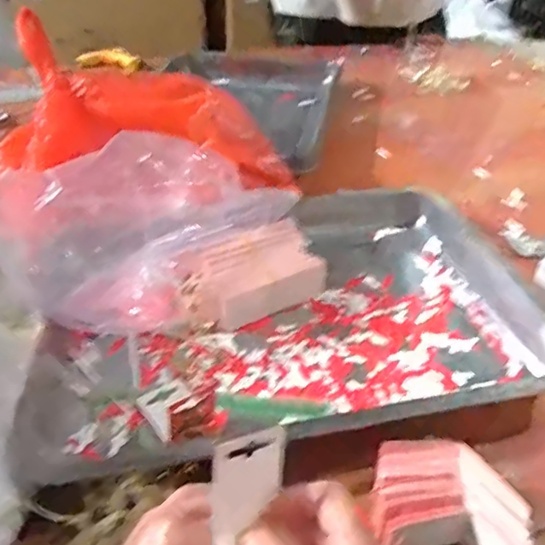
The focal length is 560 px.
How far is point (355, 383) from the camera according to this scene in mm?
531

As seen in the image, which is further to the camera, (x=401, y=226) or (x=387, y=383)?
(x=401, y=226)

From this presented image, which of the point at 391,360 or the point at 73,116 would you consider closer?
the point at 391,360

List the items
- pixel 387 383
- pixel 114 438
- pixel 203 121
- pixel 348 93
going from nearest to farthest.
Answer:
pixel 114 438, pixel 387 383, pixel 203 121, pixel 348 93

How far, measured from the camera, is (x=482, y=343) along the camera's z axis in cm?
57.3

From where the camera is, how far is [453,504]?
1.306 ft

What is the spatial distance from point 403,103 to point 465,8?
1.141 m

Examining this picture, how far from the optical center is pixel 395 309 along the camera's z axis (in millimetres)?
610

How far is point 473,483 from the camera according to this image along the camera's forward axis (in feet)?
1.328

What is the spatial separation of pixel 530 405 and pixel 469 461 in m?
0.128

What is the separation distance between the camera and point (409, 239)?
2.299ft

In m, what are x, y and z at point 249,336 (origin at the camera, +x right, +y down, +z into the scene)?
(-0.024, 0.066, 0.578)

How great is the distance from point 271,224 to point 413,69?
0.692 m

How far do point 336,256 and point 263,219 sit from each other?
11.4 centimetres

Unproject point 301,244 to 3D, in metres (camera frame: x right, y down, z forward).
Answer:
(0.032, -0.031, 0.636)

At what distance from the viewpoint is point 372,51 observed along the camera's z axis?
1.223 meters

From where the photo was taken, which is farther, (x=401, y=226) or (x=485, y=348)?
(x=401, y=226)

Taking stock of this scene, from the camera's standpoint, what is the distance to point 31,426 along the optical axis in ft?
1.429

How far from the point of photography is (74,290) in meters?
0.540

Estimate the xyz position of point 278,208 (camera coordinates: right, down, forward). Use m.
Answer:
(0.008, -0.078, 0.680)

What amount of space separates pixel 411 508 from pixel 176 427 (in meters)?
0.186

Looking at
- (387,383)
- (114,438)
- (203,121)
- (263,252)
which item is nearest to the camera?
(114,438)

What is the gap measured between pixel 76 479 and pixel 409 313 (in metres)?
0.365
